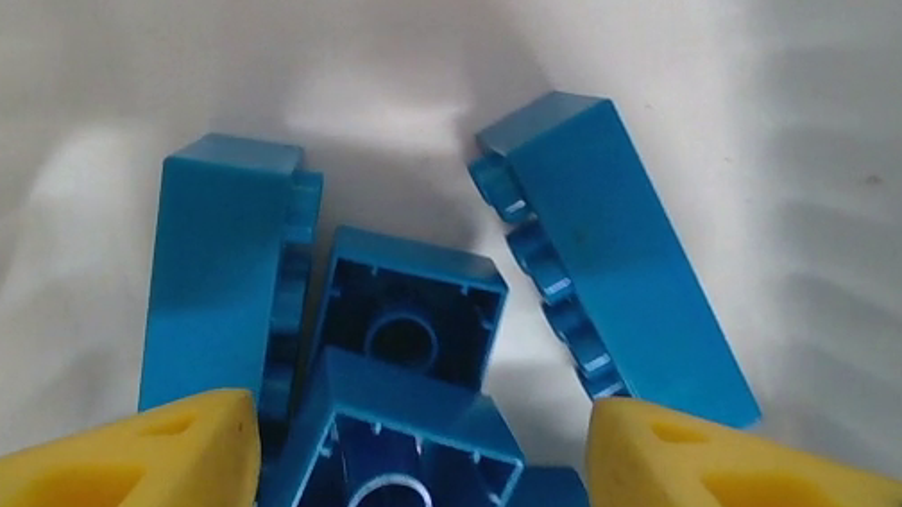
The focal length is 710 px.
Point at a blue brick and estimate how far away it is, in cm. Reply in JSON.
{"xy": [417, 307], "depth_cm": 12.6}
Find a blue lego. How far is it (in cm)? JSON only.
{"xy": [389, 486], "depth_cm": 11.0}
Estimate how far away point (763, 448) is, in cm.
7.5
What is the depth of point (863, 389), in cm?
13.1
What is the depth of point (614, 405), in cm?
8.6
